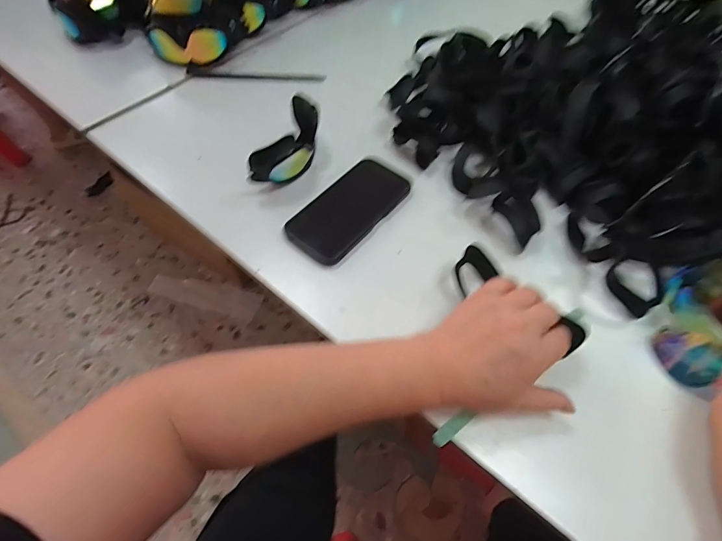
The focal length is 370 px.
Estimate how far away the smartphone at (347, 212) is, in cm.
45.4
